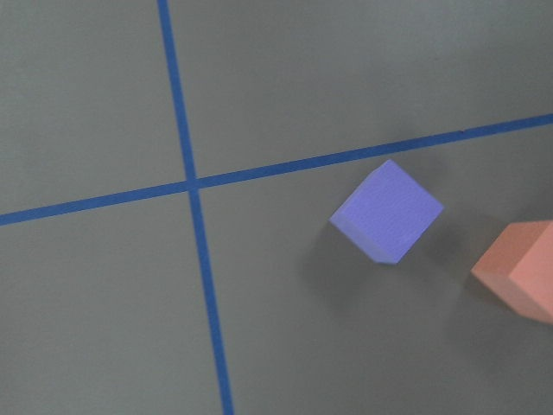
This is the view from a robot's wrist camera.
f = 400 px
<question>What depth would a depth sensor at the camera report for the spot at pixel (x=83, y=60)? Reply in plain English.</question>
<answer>The camera is 387 mm from the spot at pixel (x=83, y=60).</answer>
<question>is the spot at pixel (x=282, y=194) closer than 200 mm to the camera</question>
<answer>Nope</answer>
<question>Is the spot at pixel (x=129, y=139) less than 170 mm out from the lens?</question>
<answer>Nope</answer>
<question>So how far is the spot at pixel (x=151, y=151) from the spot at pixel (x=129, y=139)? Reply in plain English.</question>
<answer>About 24 mm apart.</answer>
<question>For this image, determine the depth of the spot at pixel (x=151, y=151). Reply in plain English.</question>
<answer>The depth is 382 mm.</answer>
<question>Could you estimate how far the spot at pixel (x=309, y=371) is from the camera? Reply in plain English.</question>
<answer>The depth is 369 mm.</answer>
